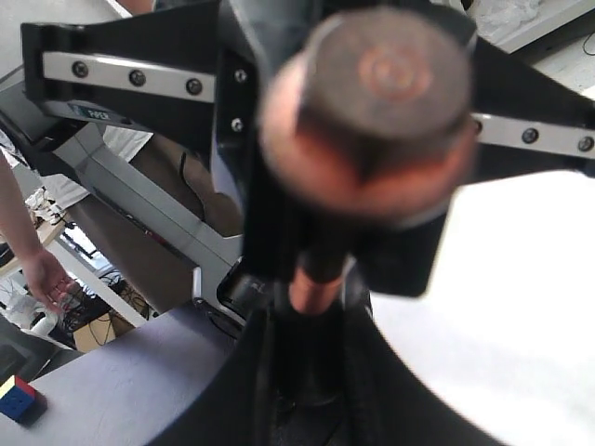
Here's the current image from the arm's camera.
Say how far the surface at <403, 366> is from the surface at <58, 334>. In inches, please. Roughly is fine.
Roughly 115 in in a straight line.
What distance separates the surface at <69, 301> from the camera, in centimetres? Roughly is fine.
I'd estimate 287 cm.
